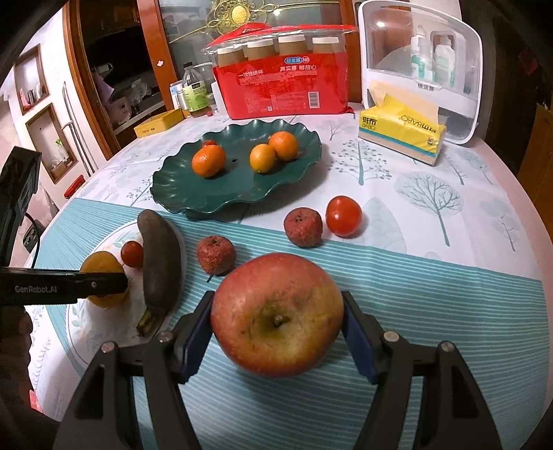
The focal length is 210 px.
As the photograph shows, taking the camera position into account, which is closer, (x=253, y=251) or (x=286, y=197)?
(x=253, y=251)

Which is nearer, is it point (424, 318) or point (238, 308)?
point (238, 308)

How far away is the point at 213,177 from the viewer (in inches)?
10.39

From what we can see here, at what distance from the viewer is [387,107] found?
9.55 inches

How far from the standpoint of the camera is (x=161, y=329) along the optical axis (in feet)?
0.466

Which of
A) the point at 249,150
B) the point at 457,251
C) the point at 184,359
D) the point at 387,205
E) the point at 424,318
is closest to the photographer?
the point at 184,359

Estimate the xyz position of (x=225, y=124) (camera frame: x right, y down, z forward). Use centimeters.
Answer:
(-12.3, -27.0, 44.2)

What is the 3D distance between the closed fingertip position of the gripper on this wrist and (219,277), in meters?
0.062

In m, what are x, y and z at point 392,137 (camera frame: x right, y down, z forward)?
(0.172, -0.150, 0.257)

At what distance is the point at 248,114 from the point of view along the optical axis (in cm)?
43.0

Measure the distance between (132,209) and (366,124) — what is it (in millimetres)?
386

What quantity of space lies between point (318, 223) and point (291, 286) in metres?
0.080

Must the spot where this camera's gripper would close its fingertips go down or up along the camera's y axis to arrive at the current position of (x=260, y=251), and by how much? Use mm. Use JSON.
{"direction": "up", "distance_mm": 25}

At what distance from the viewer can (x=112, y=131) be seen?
0.929 meters

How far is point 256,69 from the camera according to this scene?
1.081 ft

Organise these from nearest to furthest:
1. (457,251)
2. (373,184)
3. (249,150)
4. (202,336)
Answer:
(202,336) < (457,251) < (373,184) < (249,150)

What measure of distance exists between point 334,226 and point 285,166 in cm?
12.9

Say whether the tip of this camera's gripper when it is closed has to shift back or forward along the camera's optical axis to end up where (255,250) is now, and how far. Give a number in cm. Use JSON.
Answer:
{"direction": "forward", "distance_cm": 5.2}

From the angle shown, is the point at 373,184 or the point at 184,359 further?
the point at 373,184

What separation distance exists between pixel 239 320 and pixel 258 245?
0.102 meters

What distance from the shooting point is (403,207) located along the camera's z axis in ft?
0.623

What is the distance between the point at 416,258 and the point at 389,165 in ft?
0.490

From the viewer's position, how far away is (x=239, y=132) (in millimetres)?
339

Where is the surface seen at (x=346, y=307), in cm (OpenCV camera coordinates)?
(3.5, 3.5, 9.9)

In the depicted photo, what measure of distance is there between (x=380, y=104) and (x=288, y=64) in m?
0.204

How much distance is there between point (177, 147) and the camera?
0.398 meters

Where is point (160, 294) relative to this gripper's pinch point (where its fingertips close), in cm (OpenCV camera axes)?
(-9.1, 0.7, 1.2)
